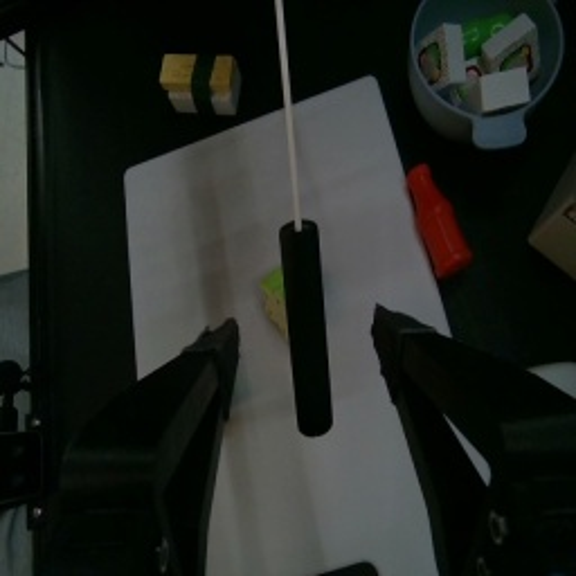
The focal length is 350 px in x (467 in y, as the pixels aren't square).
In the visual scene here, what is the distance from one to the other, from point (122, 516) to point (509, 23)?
38.1cm

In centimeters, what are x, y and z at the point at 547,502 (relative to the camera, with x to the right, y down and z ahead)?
(5.0, 3.2, 6.8)

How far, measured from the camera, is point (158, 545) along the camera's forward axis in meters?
0.07

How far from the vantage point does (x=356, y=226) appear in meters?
0.34

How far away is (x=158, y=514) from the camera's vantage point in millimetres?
72

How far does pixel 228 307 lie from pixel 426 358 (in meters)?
0.25

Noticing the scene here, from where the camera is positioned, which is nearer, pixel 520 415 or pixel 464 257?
pixel 520 415

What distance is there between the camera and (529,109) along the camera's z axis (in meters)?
0.28

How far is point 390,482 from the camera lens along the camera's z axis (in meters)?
0.28

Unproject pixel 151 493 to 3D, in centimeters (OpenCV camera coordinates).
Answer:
(-2.8, 3.1, 7.0)

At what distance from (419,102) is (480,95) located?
1.99 inches

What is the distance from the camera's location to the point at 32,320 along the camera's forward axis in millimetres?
359

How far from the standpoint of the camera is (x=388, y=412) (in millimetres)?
293

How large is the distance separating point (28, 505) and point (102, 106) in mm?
321

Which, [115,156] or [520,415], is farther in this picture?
[115,156]

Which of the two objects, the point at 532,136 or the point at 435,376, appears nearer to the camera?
the point at 435,376

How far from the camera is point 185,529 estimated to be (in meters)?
0.10

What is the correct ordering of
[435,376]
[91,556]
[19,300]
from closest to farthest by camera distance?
[91,556], [435,376], [19,300]

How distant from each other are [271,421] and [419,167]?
21.5 centimetres

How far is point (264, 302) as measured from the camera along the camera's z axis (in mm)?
330

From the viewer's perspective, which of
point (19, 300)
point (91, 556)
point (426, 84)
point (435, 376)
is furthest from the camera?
point (19, 300)

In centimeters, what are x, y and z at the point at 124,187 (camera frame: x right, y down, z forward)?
(-17.9, -8.0, 38.2)

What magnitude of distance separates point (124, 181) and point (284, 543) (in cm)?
31.5
